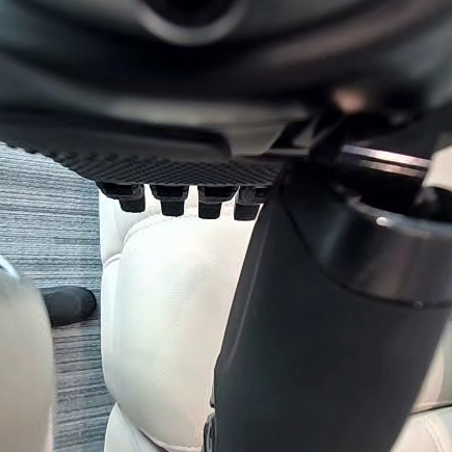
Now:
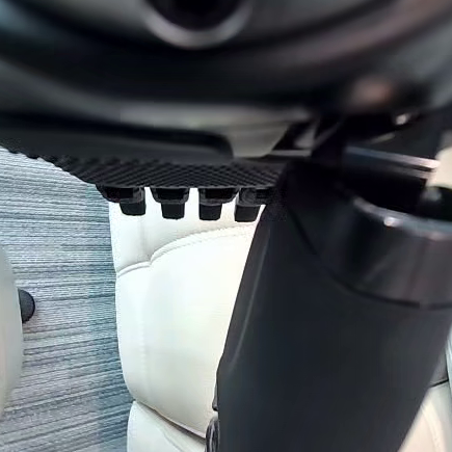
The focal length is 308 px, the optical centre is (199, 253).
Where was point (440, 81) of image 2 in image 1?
on the gripper
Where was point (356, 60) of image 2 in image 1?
on the gripper
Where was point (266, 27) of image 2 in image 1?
on the gripper
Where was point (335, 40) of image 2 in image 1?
on the gripper
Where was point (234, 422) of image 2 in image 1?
on the gripper
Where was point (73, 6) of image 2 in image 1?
on the gripper
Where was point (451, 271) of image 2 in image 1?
on the gripper
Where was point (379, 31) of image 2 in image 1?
on the gripper
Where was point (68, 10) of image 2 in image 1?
on the gripper
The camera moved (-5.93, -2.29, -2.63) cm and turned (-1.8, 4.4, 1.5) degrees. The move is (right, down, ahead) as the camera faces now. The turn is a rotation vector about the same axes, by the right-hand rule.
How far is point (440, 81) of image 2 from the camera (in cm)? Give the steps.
In image 1: it moves with the camera, so can't triangulate
Depth by eye ≈ 4.3 cm
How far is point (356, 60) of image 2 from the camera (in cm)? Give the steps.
In image 1: it moves with the camera, so can't triangulate
Depth by eye ≈ 4.0 cm
